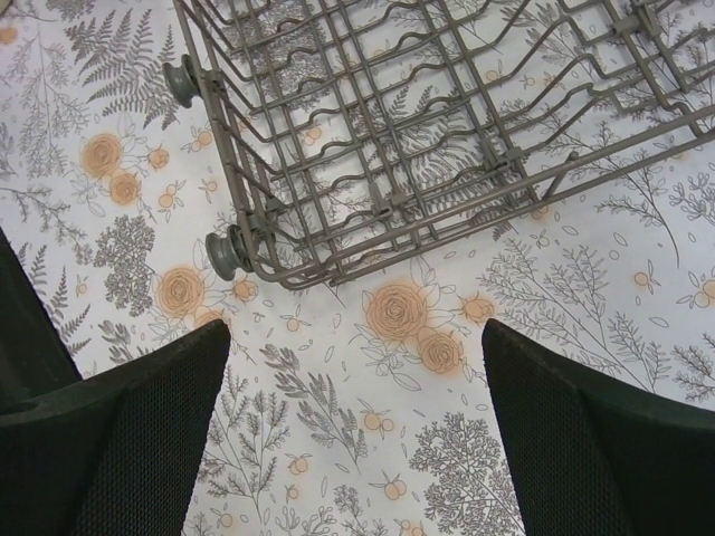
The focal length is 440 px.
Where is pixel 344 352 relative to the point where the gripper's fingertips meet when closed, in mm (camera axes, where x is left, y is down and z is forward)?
(8, 38, 166)

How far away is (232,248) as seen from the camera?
0.235 m

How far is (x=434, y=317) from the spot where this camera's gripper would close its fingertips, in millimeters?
167

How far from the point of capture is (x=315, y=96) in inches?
13.61

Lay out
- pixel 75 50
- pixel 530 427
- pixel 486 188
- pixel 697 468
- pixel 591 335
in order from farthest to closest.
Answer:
pixel 75 50, pixel 486 188, pixel 591 335, pixel 530 427, pixel 697 468

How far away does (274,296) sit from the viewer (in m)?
0.331

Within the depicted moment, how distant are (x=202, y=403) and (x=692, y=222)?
0.315m

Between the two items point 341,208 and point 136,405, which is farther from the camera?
point 341,208

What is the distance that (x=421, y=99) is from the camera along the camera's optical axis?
1.080 ft

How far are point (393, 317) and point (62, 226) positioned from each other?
0.298m

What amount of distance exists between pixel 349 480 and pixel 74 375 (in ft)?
0.783

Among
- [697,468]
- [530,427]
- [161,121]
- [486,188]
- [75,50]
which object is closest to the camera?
[697,468]

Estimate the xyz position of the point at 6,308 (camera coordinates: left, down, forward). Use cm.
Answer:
(30.4, 3.1, 37.5)

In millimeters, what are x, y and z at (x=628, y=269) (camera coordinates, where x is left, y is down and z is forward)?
(-178, -2, 287)

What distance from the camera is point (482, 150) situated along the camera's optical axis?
0.314 meters

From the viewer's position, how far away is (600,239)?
293mm

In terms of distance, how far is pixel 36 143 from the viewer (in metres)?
0.394

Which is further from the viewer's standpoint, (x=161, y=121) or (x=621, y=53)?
(x=161, y=121)

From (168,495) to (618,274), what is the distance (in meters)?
0.290

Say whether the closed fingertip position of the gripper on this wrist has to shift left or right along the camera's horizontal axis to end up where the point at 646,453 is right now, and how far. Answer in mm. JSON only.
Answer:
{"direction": "right", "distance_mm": 44}

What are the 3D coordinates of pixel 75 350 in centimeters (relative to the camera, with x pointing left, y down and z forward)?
(23.2, 6.3, 35.7)

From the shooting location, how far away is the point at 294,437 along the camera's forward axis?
0.314m

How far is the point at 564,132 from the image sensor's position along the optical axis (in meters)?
0.307

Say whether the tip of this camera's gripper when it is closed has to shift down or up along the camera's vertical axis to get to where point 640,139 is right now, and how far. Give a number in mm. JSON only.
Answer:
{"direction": "up", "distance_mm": 82}

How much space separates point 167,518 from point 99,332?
0.303m

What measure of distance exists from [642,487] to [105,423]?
3.47 inches

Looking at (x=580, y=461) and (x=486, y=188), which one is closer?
(x=580, y=461)
